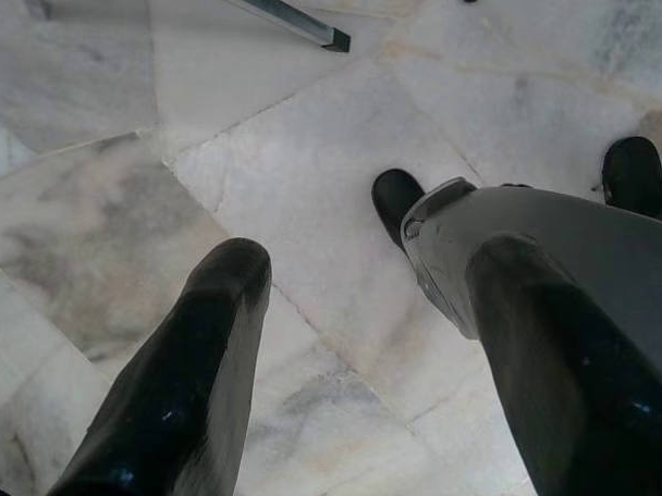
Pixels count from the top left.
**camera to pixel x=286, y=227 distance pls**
approx. 60.2 cm

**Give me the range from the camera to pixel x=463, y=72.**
approx. 56.1 cm

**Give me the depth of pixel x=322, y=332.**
approx. 62.0 cm

